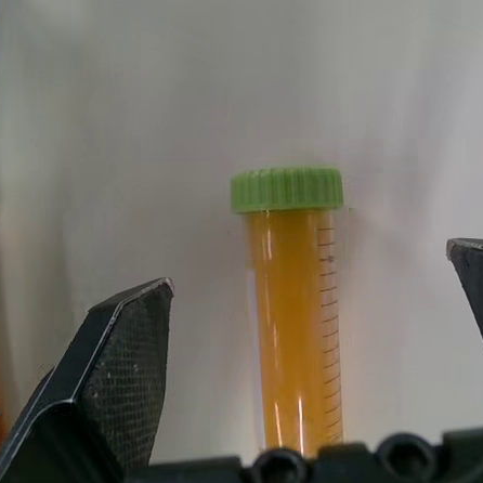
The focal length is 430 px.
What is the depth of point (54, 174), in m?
0.149
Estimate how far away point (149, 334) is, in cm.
8.7
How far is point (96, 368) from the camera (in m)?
0.066
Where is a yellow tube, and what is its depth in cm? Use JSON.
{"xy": [292, 248], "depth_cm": 12.7}
